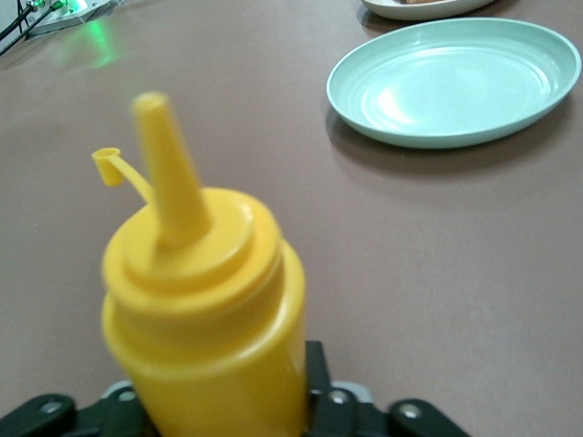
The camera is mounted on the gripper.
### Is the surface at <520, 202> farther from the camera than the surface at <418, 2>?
No.

